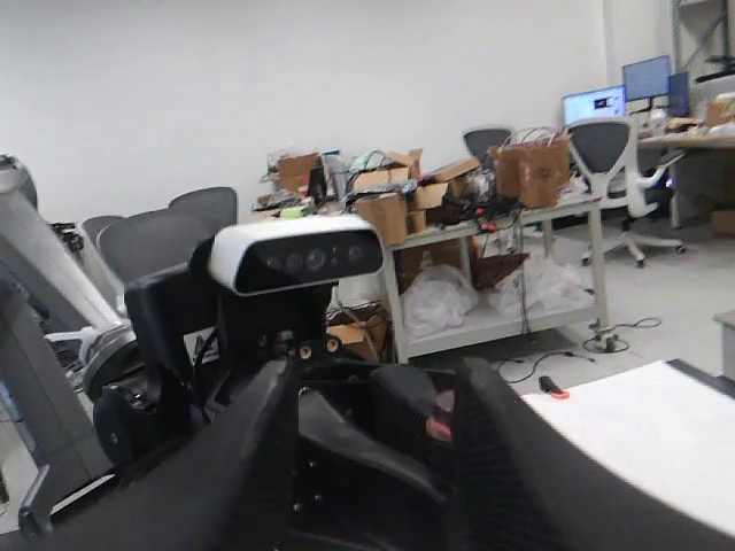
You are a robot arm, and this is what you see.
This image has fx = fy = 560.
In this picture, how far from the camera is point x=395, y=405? approximately 0.172 meters
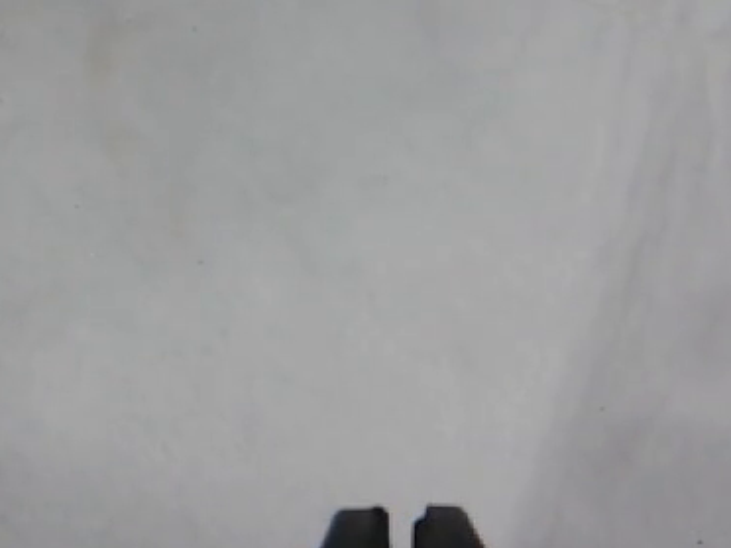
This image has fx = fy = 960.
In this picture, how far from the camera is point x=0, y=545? approximately 0.246 meters
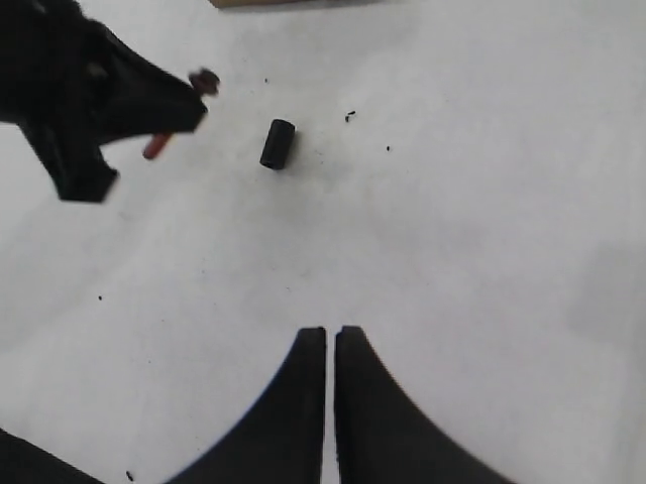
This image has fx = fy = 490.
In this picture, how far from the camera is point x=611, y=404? approximately 0.238 meters
